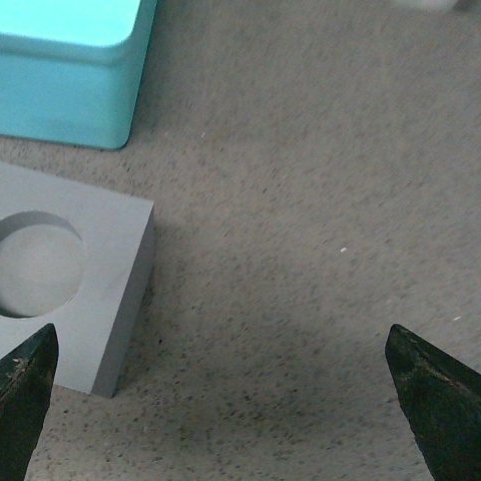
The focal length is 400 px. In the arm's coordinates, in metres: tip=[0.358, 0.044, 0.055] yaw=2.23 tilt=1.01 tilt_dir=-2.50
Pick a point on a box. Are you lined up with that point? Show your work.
Box: at (44, 70)
Where the gripper would land if lowered vertically: (184, 402)
Offset right in the image ≈ -0.084 m
Offset up in the image ≈ 0.160 m
Image right, in the arm's axes = (cos(yaw), sin(yaw)) = (cos(2.23), sin(2.23)) = (-0.612, 0.790)
Image up, in the arm's axes = (-sin(yaw), cos(yaw)) = (-0.790, -0.612)
Move = offset right × image right + offset up × image up = -0.084 × (-0.612, 0.790) + 0.160 × (-0.790, -0.612) = (-0.075, -0.164) m
New position = tip + move = (0.358, 0.044) + (-0.075, -0.164) = (0.283, -0.120) m
Distance to move = √((-0.075)² + (-0.164)²) = 0.180 m
Lined up (within 0.02 m)? 0.180 ≥ 0.02, so no
